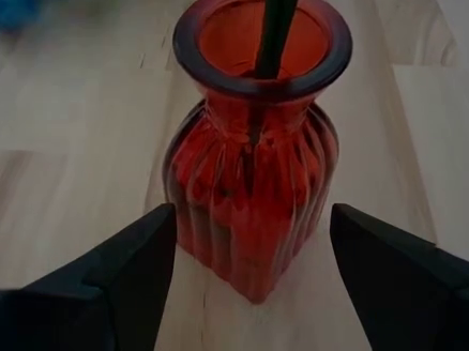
Move the end effector until it points at the red ribbed vase at x=253, y=189 — how far in each direction, sideways and vertical in cm? Positive means left and up. -> 0.2, 1.4
